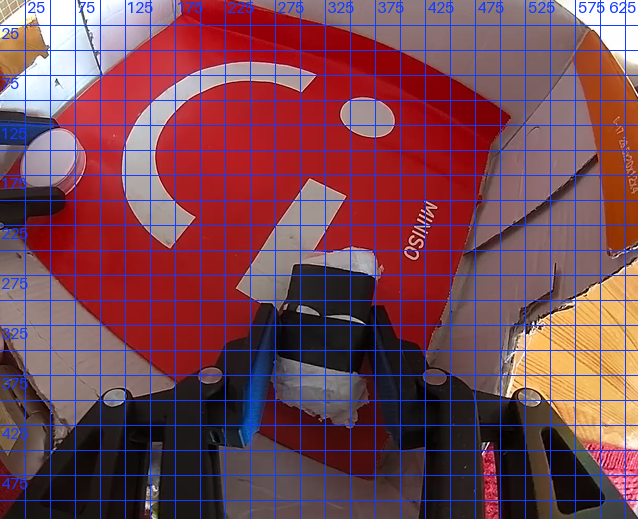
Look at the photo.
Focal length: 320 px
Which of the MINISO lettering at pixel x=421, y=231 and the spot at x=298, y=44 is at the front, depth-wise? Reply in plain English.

Comparing the MINISO lettering at pixel x=421, y=231 and the spot at x=298, y=44, the smaller distance from the camera belongs to the MINISO lettering at pixel x=421, y=231.

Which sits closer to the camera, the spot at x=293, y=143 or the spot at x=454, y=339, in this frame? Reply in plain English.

Out of the spot at x=293, y=143 and the spot at x=454, y=339, closest to the camera is the spot at x=454, y=339.

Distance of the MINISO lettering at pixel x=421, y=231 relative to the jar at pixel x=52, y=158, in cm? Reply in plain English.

distance from the jar at pixel x=52, y=158 to the MINISO lettering at pixel x=421, y=231 is roughly 19.9cm

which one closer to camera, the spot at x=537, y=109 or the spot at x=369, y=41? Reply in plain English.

Of the spot at x=537, y=109 and the spot at x=369, y=41, the camera is closer to the spot at x=537, y=109.

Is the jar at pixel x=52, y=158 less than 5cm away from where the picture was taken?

No.

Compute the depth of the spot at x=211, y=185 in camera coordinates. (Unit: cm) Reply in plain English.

The depth at the spot at x=211, y=185 is 14.8cm.

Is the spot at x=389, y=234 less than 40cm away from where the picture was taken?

Yes.

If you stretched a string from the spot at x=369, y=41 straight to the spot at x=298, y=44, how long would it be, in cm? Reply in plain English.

The estimated distance from the spot at x=298, y=44 to the spot at x=369, y=41 is 5.1cm.

